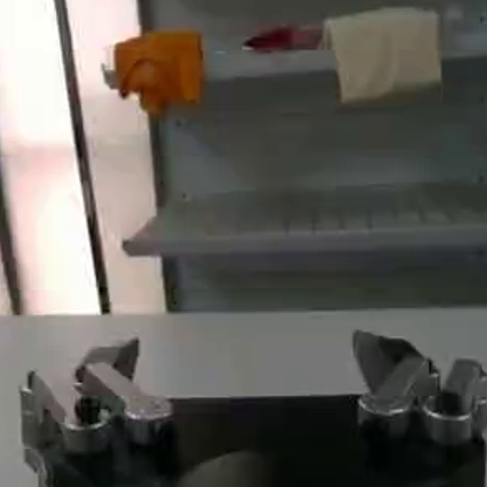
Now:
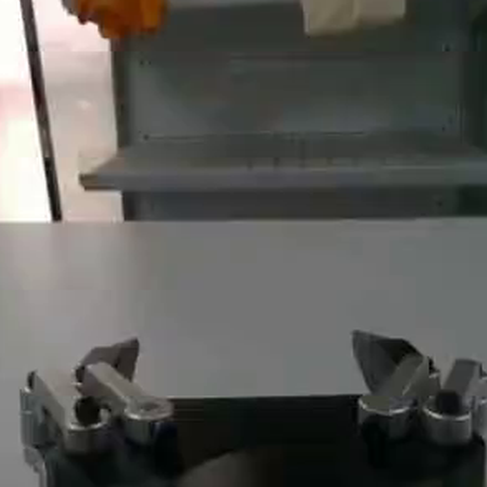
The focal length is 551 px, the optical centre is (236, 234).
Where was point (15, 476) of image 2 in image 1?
out of view
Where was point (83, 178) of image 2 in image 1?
[125, 243]
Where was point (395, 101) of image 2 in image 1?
[431, 155]
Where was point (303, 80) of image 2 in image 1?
[338, 137]
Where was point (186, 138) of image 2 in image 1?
[223, 196]
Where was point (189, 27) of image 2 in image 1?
[224, 89]
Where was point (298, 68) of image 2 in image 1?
[333, 126]
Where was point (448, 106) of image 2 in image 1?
[485, 158]
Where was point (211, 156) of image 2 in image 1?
[249, 217]
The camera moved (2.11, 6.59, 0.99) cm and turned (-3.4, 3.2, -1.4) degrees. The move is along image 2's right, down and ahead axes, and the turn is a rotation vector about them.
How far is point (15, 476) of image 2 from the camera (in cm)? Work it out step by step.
In image 1: out of view, so can't triangulate
Depth ~ 25.4 cm
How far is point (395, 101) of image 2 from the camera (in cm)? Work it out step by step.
In image 1: (431, 155)
Lens distortion: small
With the camera's turn undone = (431, 155) rotated by (3.4, -3.2, 1.4) degrees = (401, 127)
Shift in y = 127 - 101 = 26 px
Pixels from centre = 127 - 234 = -107 px
Depth = (focal length * move down - pixels from centre * move ahead) / shift = (551 * 6.59 - (-107) * 0.99) / 26 = (3631.09 - (-105.93)) / 26 = 3737.02 / 26 = 143.7 cm
